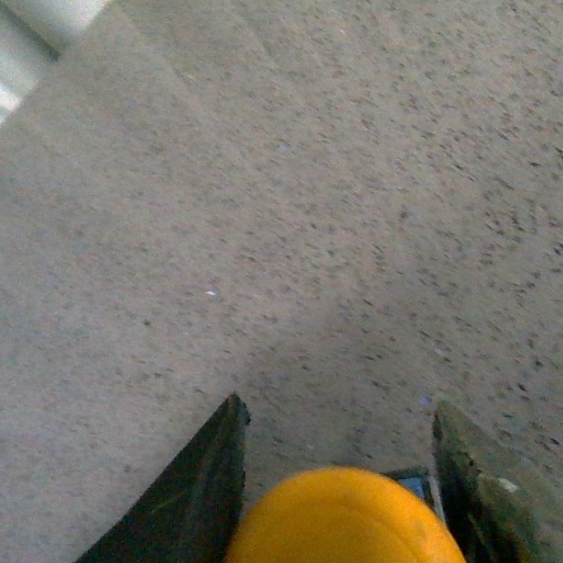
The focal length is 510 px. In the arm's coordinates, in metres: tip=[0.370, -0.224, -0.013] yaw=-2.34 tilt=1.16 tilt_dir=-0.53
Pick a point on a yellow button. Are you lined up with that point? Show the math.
Yellow button: pixel (347, 539)
Going straight down, the gripper lands at: (411, 476)
Gap right in the picture ≈ 0.011 m (measured parallel to the ground, though from here the point appears left of the landing spot)
Gap up in the picture ≈ -0.027 m
Picture right, in the arm's axes = (cos(yaw), sin(yaw)) = (cos(-2.34), sin(-2.34)) = (-0.696, -0.718)
Picture up, in the arm's axes = (-sin(yaw), cos(yaw)) = (0.718, -0.696)
Move = gap right × picture right + gap up × picture up = 0.011 × (-0.696, -0.718) + (-0.027) × (0.718, -0.696) = (-0.027, 0.011) m
Goal = tip + move = (0.370, -0.224) + (-0.027, 0.011) = (0.343, -0.213) m
Distance to move = √((-0.027)² + 0.011²) = 0.029 m
Lined up (within 0.02 m)? 0.029 ≥ 0.02, so no
